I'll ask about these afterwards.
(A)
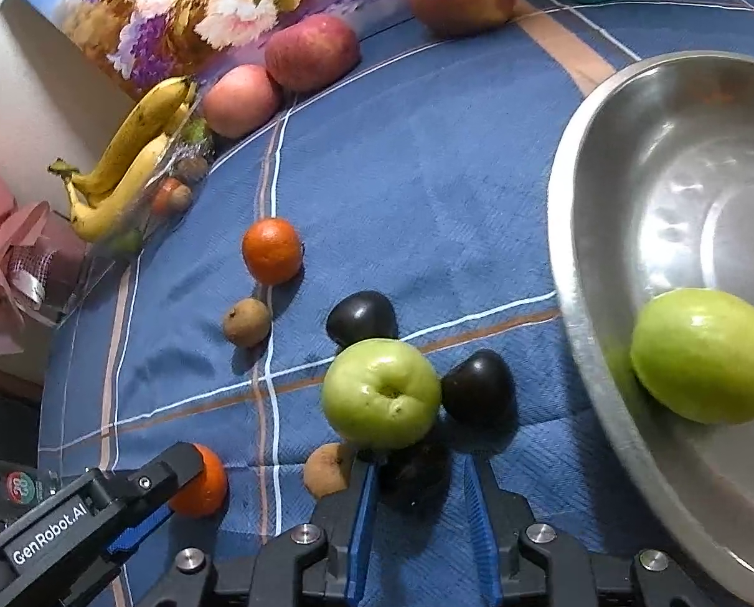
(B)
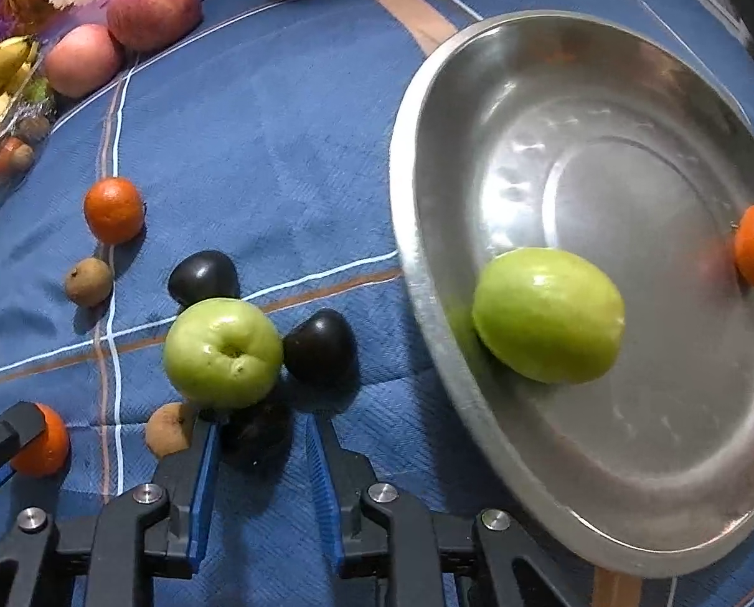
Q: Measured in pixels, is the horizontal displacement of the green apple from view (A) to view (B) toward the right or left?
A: left
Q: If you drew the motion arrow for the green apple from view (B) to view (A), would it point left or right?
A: right
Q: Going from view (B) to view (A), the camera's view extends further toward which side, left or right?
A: left
